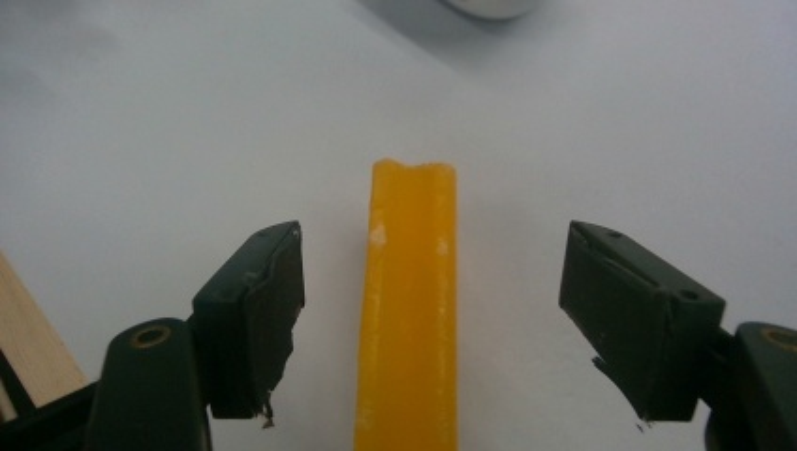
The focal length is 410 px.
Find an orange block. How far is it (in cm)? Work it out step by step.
Pixel: (408, 333)
Opposite edges: (363, 305), (455, 305)
Apparent span = 455 − 363 = 92 px
Real span ≈ 2.7 cm
Distance = focal length × real span ÷ apparent span = 410 × 2.7 ÷ 92 = 12.0 cm
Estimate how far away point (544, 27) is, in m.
0.239
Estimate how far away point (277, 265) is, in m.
0.083
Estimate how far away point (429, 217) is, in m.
0.129
